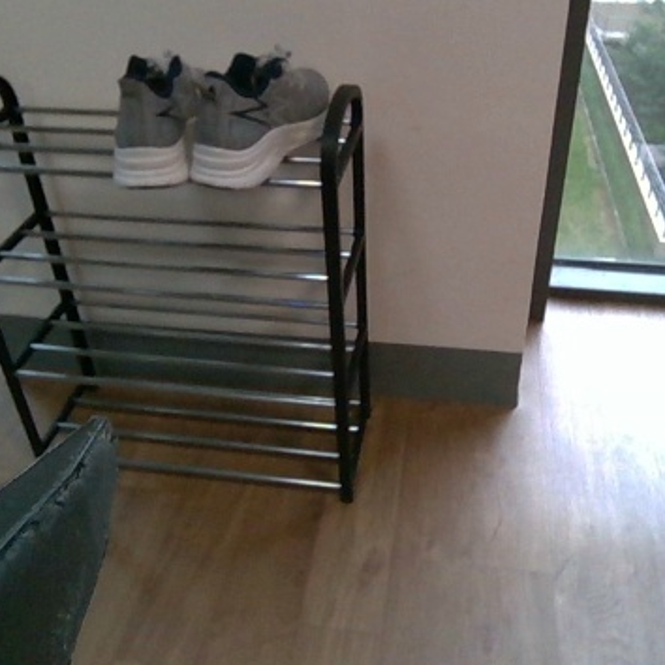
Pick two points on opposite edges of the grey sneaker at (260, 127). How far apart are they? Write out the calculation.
True span ≈ 13.4 cm
Opposite edges: (254, 185), (268, 56)
Span in pixels = sqrt((268 - 254)^2 + (185 - 56)^2) = 130 px
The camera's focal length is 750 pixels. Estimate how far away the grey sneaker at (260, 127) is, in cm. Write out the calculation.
Depth = focal length * true span / span in pixels = 750 * 13.4 / 130 = 77.3 cm
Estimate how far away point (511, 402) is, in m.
1.146
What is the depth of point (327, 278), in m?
0.832
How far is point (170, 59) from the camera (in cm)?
78.6
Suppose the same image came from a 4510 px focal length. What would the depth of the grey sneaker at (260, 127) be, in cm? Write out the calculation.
Depth = focal length * true span / span in pixels = 4510 * 13.4 / 130 = 464.9 cm
